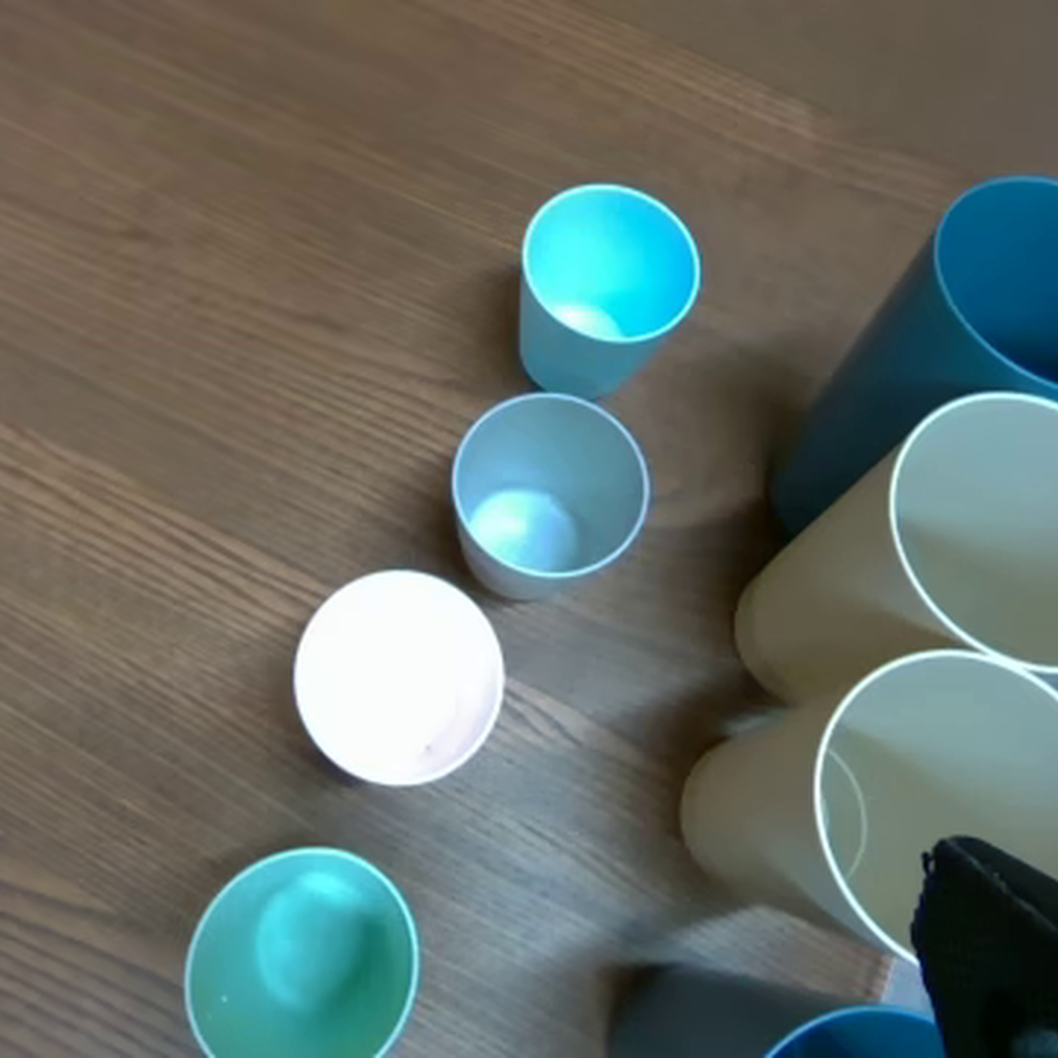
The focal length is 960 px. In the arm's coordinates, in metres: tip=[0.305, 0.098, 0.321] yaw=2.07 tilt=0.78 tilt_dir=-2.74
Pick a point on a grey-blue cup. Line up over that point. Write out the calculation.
Grey-blue cup: pixel (551, 483)
Going straight down, the gripper lands at: (385, 853)
Error right in the picture ≈ 0.070 m
Error up in the picture ≈ 0.162 m
Picture right, in the arm's axes = (cos(yaw), sin(yaw)) = (cos(2.07), sin(2.07)) = (-0.479, 0.878)
Picture up, in the arm's axes = (-sin(yaw), cos(yaw)) = (-0.878, -0.479)
Move = error right × picture right + error up × picture up = 0.070 × (-0.479, 0.878) + 0.162 × (-0.878, -0.479) = (-0.176, -0.016) m
Goal = tip + move = (0.305, 0.098) + (-0.176, -0.016) = (0.129, 0.082) m
Length of the move = √((-0.176)² + (-0.016)²) = 0.177 m
Lined up to begin with (within 0.02 m)? 0.177 ≥ 0.02, so no
